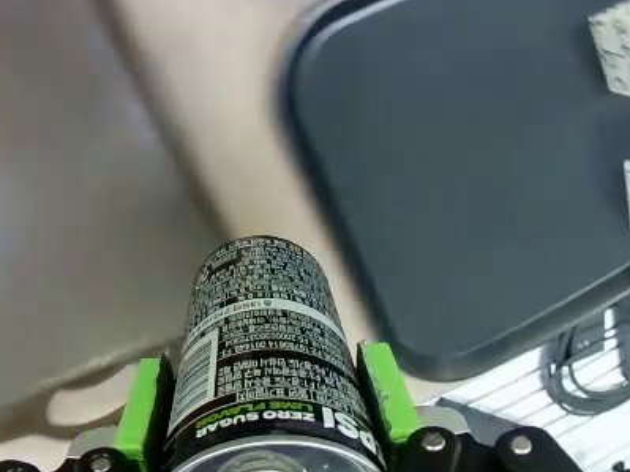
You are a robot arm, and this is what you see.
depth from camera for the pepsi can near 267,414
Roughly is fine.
about 12 centimeters

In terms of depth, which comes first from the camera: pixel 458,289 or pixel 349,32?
pixel 349,32

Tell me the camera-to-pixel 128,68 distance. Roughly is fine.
about 31 centimeters

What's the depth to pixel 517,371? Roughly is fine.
about 61 centimeters

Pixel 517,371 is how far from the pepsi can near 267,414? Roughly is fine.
about 56 centimeters

